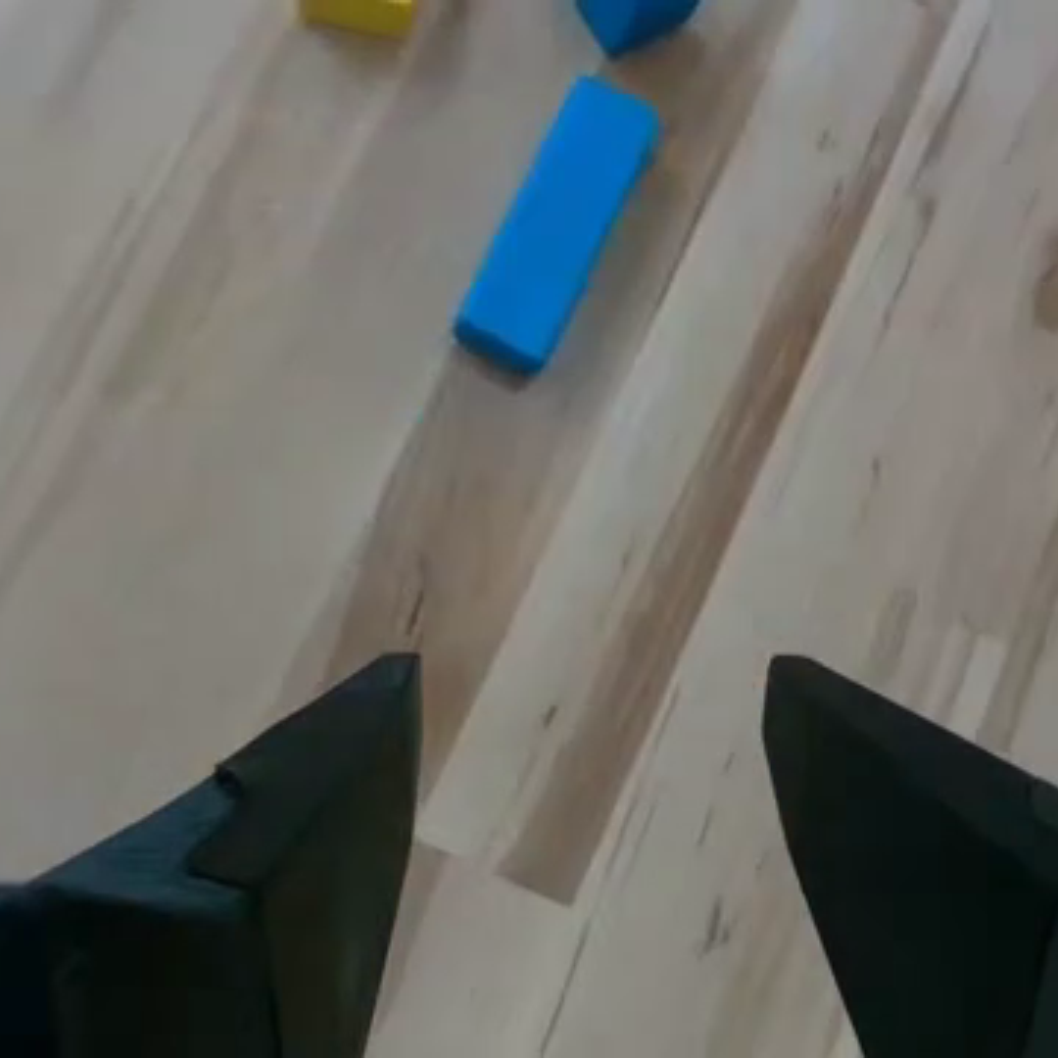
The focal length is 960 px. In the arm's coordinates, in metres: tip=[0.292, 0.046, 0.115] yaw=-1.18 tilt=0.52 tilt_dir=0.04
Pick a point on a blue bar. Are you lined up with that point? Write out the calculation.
Blue bar: at (562, 218)
Going straight down, the gripper lands at: (466, 687)
Error right in the image ~ 0.022 m
Error up in the image ~ 0.115 m
Image right, in the arm's axes = (cos(yaw), sin(yaw)) = (cos(-1.18), sin(-1.18)) = (0.381, -0.925)
Image up, in the arm's axes = (-sin(yaw), cos(yaw)) = (0.925, 0.381)
Move = error right * image right + error up * image up = 0.022 * (0.381, -0.925) + 0.115 * (0.925, 0.381) = (0.115, 0.023) m
New position = tip + move = (0.292, 0.046) + (0.115, 0.023) = (0.407, 0.069) m
Distance to move = sqrt(0.115**2 + 0.023**2) = 0.117 m
Lined up (within 0.02 m)? 0.117 >= 0.02, so no
